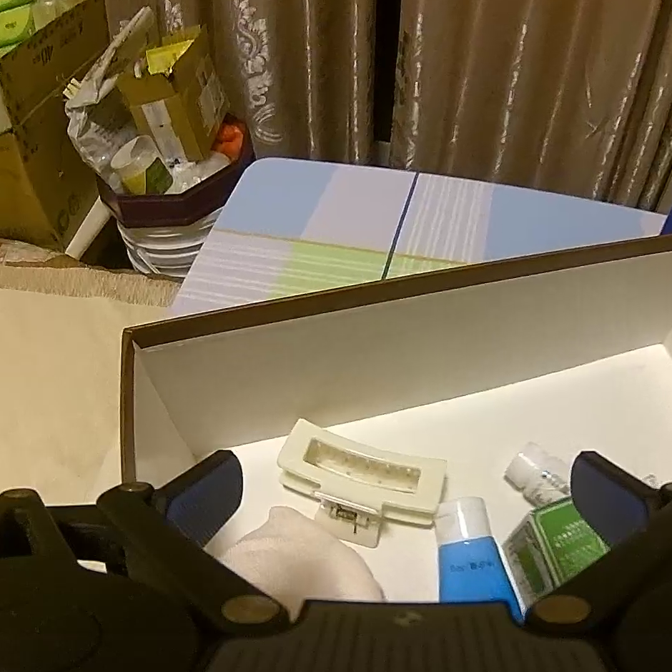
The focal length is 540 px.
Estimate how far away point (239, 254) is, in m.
0.400
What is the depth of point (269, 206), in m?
0.439
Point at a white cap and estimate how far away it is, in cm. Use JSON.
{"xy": [462, 520], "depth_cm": 25.5}
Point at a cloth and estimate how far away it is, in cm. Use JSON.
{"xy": [291, 559], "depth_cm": 22.9}
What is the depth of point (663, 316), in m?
0.335
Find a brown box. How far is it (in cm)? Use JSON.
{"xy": [179, 107], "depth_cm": 75.0}
